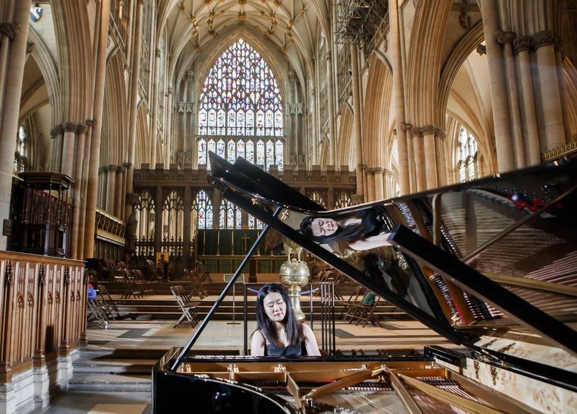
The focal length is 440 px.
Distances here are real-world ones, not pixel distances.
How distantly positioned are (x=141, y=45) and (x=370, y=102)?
32.3 feet

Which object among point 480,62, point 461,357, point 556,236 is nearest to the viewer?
point 556,236

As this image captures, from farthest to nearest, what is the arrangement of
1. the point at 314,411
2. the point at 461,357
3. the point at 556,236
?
the point at 461,357 > the point at 314,411 > the point at 556,236

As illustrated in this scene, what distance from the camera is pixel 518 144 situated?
7.50 meters

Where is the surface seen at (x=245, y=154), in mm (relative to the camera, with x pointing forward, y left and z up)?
(28875, 2821, 3397)

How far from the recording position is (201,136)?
96.2 feet

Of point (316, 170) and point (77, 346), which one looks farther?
point (316, 170)

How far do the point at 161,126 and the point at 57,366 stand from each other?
22.4 meters

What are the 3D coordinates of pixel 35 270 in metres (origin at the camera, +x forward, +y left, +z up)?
(3.53, 2.01, -0.50)

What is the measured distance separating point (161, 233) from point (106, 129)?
4206 millimetres

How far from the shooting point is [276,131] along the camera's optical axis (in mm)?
29766

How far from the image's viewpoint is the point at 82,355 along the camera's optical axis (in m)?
4.59

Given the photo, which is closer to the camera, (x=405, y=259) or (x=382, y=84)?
(x=405, y=259)

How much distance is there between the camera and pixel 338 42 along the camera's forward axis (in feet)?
57.3

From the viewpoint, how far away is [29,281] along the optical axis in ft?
11.3

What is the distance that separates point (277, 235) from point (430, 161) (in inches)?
237

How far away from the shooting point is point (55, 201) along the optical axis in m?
10.3

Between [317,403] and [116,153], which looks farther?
[116,153]

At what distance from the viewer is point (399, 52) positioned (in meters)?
12.1

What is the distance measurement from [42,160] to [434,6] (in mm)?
17451

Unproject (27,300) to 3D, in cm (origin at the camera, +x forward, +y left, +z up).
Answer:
(342, 201, -72)

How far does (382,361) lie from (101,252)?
12.7 meters

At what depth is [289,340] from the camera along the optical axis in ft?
9.22
